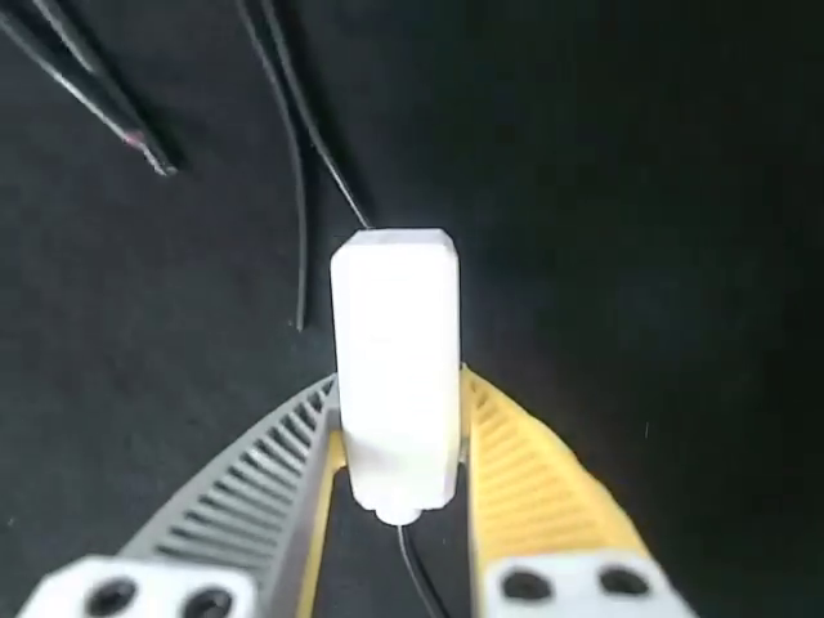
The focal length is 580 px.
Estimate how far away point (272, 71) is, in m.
0.14
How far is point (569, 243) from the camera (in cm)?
15.3
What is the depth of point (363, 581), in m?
0.19
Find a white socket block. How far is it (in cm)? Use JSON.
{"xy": [393, 276], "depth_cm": 9.9}
